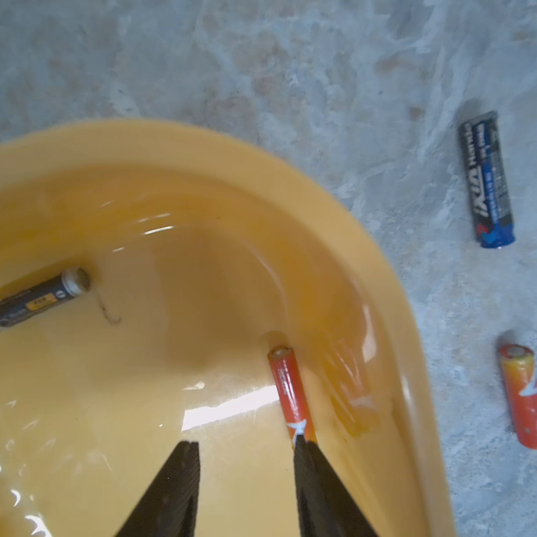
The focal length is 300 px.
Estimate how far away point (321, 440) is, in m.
0.126
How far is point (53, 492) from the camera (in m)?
0.126
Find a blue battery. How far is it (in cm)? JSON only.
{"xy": [479, 131], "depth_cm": 9.8}
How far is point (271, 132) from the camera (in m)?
0.100
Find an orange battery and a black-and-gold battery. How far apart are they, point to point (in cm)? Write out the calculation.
Orange battery: at (515, 355), depth ≈ 11.7 cm
Black-and-gold battery: at (67, 286), depth ≈ 10.0 cm
Offset in the image plane ≈ 16.6 cm
Depth offset = 11.7 − 10.0 = 1.7 cm
Total distance = √(offset in the image plane² + depth offset²) = √(16.6² + 1.7²) = 16.7 cm
